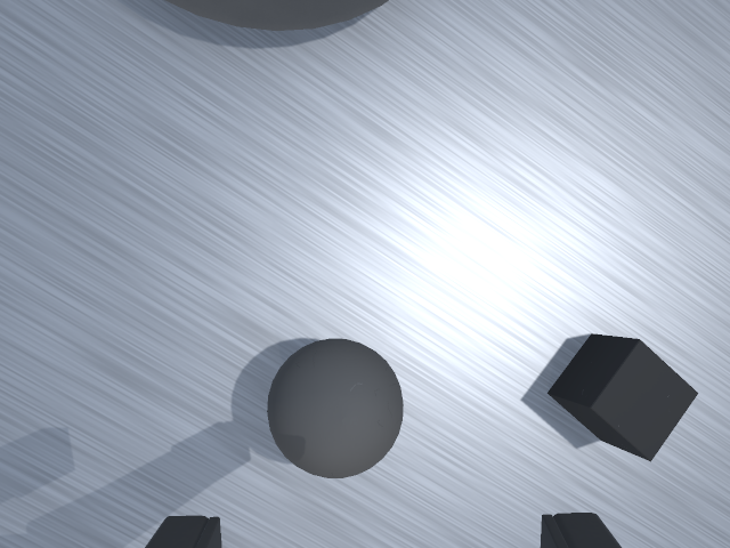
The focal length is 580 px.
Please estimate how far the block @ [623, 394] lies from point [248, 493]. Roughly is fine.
The block @ [623, 394] and point [248, 493] are 0.17 meters apart.

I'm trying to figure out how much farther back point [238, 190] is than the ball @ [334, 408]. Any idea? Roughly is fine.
The difference in camera distance, point [238, 190] minus the ball @ [334, 408], is 0.05 meters.

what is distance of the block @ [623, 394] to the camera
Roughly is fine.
The block @ [623, 394] sits 0.26 meters from the camera.

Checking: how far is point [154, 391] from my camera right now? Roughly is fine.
Relative to the camera, point [154, 391] sits at a depth of 0.26 meters.

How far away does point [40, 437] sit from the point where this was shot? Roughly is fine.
The distance from the camera to point [40, 437] is 0.25 meters.

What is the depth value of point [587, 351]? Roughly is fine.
From where the picture was taken, point [587, 351] is about 0.29 meters away.

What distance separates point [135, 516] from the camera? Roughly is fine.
Point [135, 516] sits 0.25 meters from the camera.

